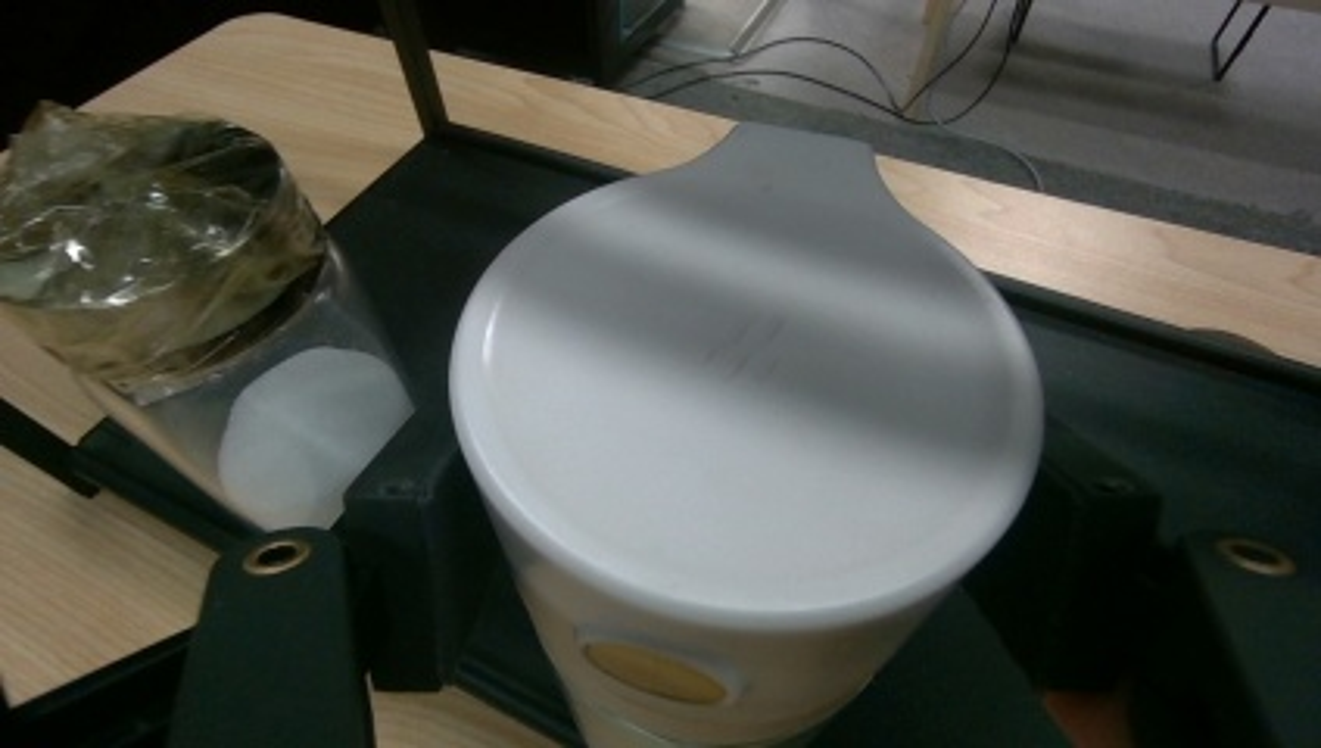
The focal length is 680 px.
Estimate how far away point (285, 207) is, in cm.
13.1
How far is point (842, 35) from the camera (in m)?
1.69
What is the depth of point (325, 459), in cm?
16.7
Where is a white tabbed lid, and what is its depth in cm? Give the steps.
Pixel: (746, 388)
Edges: (496, 510), (992, 290)
Apparent size = sqrt((992 - 496)**2 + (510 - 290)**2) = 543 px
Real size ~ 4.6 cm
Distance = focal length * real size / apparent size = 680 * 4.6 / 543 = 5.8 cm
